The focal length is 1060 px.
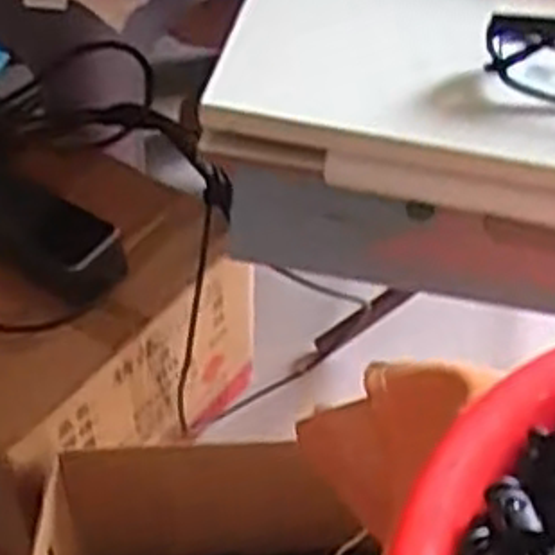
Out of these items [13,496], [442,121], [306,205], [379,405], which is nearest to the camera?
[379,405]

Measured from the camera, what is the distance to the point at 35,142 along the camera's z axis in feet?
2.904

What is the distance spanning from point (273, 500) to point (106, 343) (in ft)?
0.573

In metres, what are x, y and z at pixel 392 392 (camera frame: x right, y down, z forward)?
(0.045, 0.045, 0.412)

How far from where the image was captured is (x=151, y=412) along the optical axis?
84.8 cm

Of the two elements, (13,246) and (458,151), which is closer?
(458,151)

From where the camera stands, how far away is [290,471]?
2.512 feet

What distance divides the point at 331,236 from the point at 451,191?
127mm

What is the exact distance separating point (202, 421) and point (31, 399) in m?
0.217

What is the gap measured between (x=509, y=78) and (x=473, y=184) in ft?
0.186

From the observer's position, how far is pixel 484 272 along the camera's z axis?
0.583 meters

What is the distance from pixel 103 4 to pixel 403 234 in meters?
0.439

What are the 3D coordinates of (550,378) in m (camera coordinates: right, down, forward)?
(0.094, 0.034, 0.357)

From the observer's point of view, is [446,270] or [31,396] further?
[31,396]

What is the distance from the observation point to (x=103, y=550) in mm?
864

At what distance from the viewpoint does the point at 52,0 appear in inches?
35.36

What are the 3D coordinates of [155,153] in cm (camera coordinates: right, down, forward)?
(-13.6, -13.8, 121.6)

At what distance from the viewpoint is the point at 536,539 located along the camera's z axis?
298 millimetres

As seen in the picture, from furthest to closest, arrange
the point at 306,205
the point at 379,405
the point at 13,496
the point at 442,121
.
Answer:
the point at 13,496 → the point at 306,205 → the point at 442,121 → the point at 379,405

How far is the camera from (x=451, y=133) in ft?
1.489

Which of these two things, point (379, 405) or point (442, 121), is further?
point (442, 121)

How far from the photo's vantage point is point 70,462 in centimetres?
74.8

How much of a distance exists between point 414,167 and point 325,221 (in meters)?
0.121
